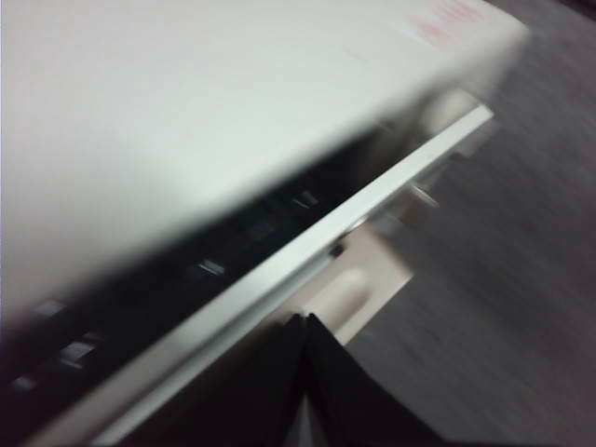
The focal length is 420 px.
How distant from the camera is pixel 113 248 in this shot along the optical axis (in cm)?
10.9

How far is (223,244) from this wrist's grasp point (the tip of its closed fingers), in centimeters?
3.4

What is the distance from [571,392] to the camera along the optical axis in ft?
1.031

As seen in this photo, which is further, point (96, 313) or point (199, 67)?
point (199, 67)

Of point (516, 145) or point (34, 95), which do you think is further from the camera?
point (516, 145)

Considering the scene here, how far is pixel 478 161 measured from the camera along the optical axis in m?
0.435

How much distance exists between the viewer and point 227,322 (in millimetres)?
111

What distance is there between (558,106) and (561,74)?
6.9cm

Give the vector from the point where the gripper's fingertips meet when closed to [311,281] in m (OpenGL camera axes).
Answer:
(0.001, 0.009, -0.028)

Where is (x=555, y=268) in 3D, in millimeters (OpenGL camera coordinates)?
(220, -39, -374)

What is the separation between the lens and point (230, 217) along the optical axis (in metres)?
0.125

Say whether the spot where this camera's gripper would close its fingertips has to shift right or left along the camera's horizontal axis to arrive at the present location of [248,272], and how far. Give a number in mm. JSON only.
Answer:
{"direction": "left", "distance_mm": 18}

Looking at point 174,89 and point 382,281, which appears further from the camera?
point 382,281

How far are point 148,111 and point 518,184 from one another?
0.391 meters

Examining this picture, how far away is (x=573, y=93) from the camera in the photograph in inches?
20.53

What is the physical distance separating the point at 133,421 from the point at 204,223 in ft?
0.178

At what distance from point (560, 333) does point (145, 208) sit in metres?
0.346

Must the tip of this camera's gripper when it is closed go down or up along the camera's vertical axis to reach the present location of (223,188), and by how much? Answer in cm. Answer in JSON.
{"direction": "up", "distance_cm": 4.0}

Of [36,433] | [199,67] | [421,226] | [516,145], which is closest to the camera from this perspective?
[36,433]

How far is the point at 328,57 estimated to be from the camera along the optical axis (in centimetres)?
15.8

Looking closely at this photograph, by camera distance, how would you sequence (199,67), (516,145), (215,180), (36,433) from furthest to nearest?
(516,145)
(199,67)
(215,180)
(36,433)

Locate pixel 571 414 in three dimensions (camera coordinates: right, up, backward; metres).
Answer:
(0.192, -0.138, -0.305)

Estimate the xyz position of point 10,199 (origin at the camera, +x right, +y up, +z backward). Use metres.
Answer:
(-0.077, 0.006, -0.111)

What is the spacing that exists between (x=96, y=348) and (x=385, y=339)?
9.60 inches

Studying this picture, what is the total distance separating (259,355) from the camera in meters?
0.097

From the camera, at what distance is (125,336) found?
11.3 centimetres

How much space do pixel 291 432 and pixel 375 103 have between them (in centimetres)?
10.8
